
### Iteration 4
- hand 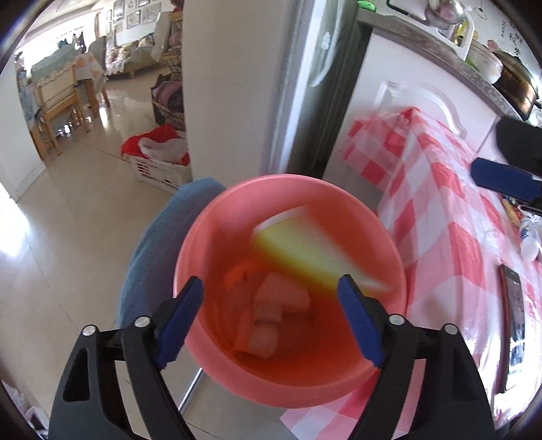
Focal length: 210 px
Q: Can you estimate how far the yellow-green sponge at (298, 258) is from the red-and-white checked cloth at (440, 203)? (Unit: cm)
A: ~16.1 centimetres.

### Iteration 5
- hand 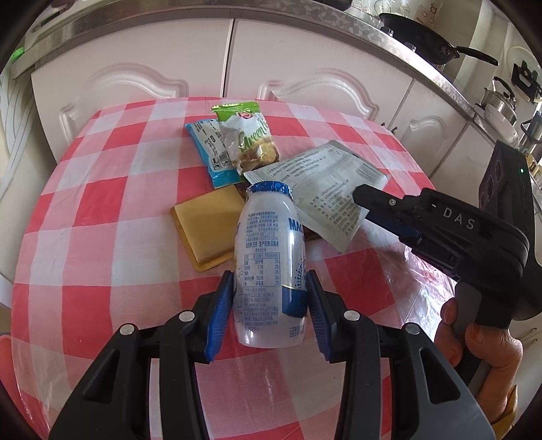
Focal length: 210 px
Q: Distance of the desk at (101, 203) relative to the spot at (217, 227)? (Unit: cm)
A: ~12.2 centimetres.
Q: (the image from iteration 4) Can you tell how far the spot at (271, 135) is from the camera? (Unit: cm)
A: ~27.2 centimetres.

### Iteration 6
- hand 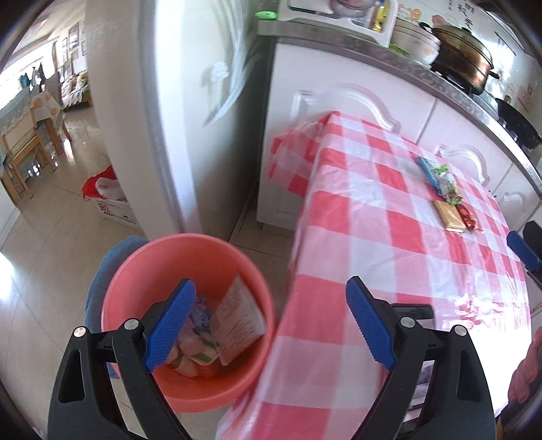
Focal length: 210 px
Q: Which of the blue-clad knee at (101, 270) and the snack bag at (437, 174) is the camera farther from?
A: The snack bag.
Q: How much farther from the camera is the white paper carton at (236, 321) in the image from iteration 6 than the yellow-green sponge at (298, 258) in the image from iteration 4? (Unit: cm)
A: 10.3 centimetres.
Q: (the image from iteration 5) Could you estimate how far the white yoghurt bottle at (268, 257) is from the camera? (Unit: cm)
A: ~10.1 centimetres.
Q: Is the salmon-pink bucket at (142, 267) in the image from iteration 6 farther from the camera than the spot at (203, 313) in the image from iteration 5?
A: Yes.
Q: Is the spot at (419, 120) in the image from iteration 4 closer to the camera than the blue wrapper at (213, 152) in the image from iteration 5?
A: No.
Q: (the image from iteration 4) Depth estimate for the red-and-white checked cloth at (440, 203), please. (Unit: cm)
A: ~16.4 centimetres.
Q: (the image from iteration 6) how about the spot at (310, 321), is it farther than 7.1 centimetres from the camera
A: Yes.
